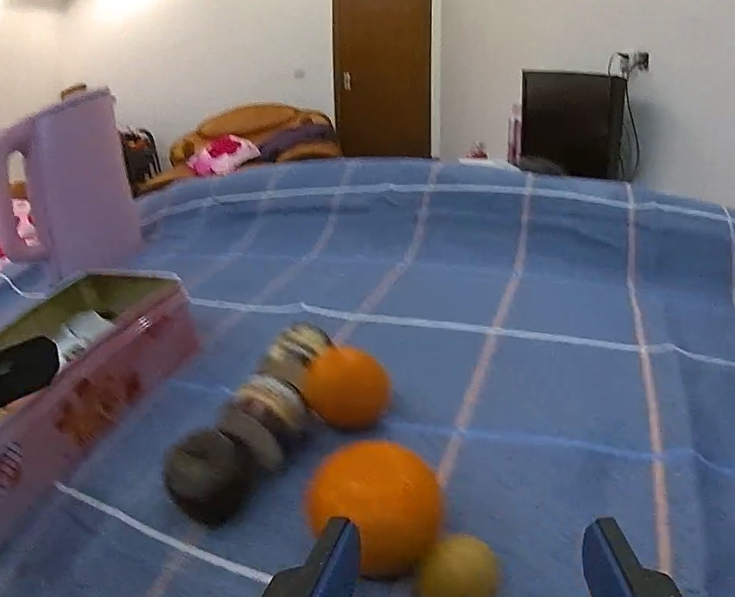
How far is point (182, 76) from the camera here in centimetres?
381.5

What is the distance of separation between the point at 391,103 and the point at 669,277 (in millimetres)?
4325

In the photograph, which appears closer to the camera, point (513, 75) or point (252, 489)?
point (252, 489)

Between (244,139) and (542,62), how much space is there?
2312 millimetres

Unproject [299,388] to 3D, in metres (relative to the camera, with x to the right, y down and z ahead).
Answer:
(-0.031, 0.039, 0.211)

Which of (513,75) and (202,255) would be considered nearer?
(202,255)

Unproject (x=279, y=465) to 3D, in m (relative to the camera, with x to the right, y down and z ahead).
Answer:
(-0.039, 0.067, 0.190)

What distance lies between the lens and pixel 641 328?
0.869ft

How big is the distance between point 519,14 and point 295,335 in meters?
2.718

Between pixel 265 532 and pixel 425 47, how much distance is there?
4613 millimetres

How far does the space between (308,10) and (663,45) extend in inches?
136.02

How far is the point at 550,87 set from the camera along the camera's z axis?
1738mm

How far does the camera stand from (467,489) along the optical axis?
0.561 feet

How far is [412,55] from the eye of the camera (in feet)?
13.333

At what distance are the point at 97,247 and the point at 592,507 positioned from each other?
55.9cm

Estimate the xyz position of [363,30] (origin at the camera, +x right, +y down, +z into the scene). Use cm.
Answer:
(-16.1, -247.8, 392.1)

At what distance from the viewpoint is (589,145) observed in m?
1.522

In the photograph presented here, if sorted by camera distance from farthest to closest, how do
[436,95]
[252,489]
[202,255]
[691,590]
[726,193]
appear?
[436,95] > [726,193] > [202,255] > [252,489] > [691,590]

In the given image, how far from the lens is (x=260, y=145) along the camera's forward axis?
352.3 centimetres

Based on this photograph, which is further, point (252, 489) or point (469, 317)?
point (469, 317)

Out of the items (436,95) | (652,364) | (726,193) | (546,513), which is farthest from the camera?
(436,95)

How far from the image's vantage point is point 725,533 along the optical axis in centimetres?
12.6

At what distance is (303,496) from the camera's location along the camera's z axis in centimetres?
18.1
